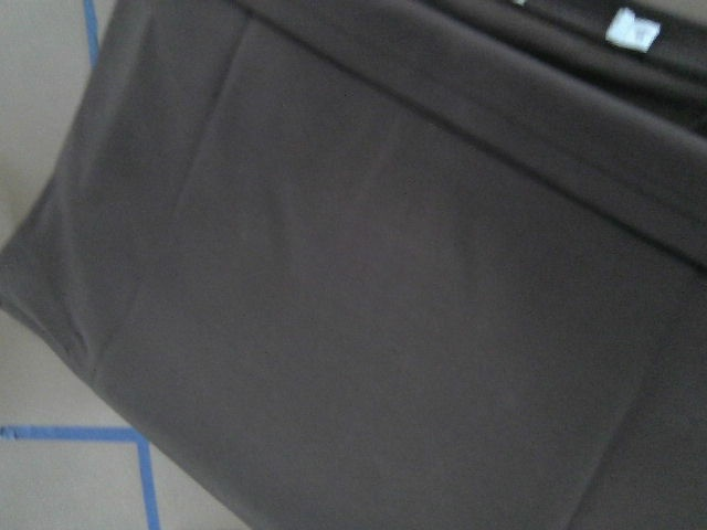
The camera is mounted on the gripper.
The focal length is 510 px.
Question: Does the camera see the shirt at (366, 287) at a greater distance than the spot at pixel (202, 447)?
Answer: nope

Question: closest to cam between the spot at pixel (280, 431) and the spot at pixel (615, 72)?
Answer: the spot at pixel (615, 72)

Question: how far is the shirt at (366, 287) from the spot at pixel (588, 288) in real life
(Unit: metres)
Answer: 0.110 metres

